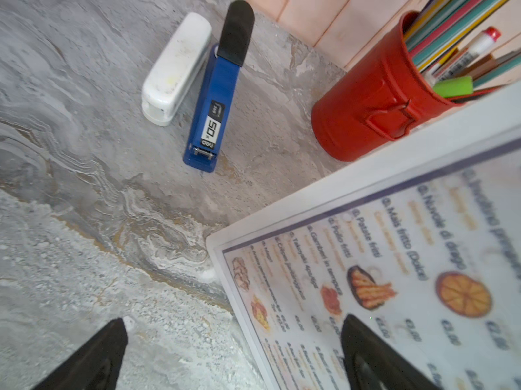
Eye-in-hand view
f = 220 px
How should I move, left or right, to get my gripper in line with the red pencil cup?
right
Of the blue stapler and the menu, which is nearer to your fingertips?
menu
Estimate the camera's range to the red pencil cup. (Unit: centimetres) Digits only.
20.5
